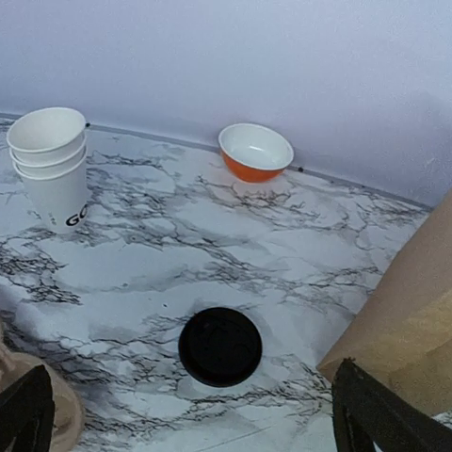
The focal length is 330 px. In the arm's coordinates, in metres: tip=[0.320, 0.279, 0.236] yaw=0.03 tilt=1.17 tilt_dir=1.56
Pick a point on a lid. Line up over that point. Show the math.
Lid: at (219, 341)
Where the gripper would land: (169, 434)
Gap right in the picture ≈ 0.051 m
Gap up in the picture ≈ 0.097 m
Picture right, in the arm's axes = (cos(yaw), sin(yaw)) = (cos(0.03), sin(0.03)) = (1.000, 0.030)
Picture up, in the arm's axes = (-sin(yaw), cos(yaw)) = (-0.030, 1.000)
Move = gap right * picture right + gap up * picture up = 0.051 * (1.000, 0.030) + 0.097 * (-0.030, 1.000) = (0.048, 0.099) m
New position = tip + move = (0.320, 0.279) + (0.048, 0.099) = (0.368, 0.378) m
Distance to move = sqrt(0.048^2 + 0.099^2) = 0.110 m
Already lined up (within 0.02 m)? 0.110 >= 0.02, so no
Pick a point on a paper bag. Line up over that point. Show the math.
Paper bag: at (425, 333)
Where the gripper would land: (169, 434)
Gap right in the picture ≈ 0.195 m
Gap up in the picture ≈ 0.042 m
Picture right, in the arm's axes = (cos(yaw), sin(yaw)) = (cos(0.03), sin(0.03)) = (1.000, 0.030)
Picture up, in the arm's axes = (-sin(yaw), cos(yaw)) = (-0.030, 1.000)
Move = gap right * picture right + gap up * picture up = 0.195 * (1.000, 0.030) + 0.042 * (-0.030, 1.000) = (0.194, 0.048) m
New position = tip + move = (0.320, 0.279) + (0.194, 0.048) = (0.514, 0.327) m
Distance to move = sqrt(0.194^2 + 0.048^2) = 0.200 m
Already lined up (within 0.02 m)? 0.200 >= 0.02, so no
